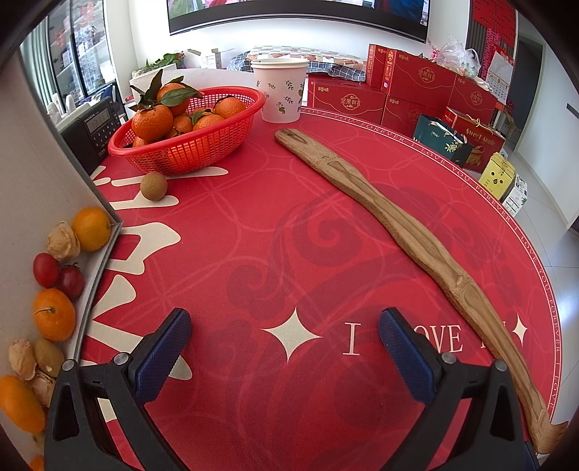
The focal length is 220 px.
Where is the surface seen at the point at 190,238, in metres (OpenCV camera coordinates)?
(-0.065, -0.007, 0.146)

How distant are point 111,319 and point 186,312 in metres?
0.063

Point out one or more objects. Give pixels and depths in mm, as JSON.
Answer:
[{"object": "red counter", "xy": [253, 225], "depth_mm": 153}]

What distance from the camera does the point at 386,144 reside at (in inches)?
9.09

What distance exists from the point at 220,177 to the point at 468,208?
25.2 cm

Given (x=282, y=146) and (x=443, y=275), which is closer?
(x=443, y=275)

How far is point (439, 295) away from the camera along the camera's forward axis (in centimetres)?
11.9

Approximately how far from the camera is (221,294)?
0.403 ft

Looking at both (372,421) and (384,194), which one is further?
(384,194)

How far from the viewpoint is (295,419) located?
8.4 cm

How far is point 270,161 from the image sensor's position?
0.652ft

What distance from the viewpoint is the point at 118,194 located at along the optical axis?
181mm

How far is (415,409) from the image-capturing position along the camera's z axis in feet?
0.263

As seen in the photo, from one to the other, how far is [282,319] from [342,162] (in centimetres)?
14.5

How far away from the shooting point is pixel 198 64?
3.741ft

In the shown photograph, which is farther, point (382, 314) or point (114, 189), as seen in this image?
point (114, 189)

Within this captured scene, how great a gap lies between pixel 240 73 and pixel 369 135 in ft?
0.733

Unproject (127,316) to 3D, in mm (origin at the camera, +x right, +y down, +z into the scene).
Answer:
(-100, 44, 111)
